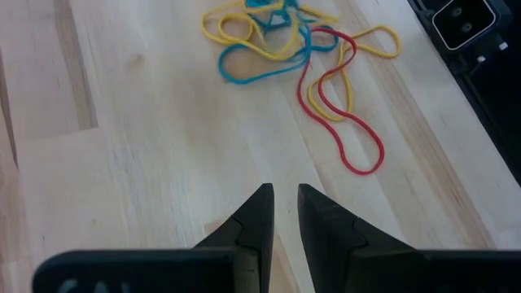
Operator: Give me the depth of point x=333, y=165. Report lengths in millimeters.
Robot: Close to 199 millimeters.
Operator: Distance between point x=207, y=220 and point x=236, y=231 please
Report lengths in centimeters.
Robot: About 10.6 centimeters apart.
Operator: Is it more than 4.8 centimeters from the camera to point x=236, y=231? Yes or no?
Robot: Yes.
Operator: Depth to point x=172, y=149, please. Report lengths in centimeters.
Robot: 17.3 centimeters.
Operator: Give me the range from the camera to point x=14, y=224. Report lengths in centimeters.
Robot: It's about 14.0 centimeters away.
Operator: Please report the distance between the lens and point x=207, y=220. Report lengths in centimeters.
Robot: About 16.4 centimeters.
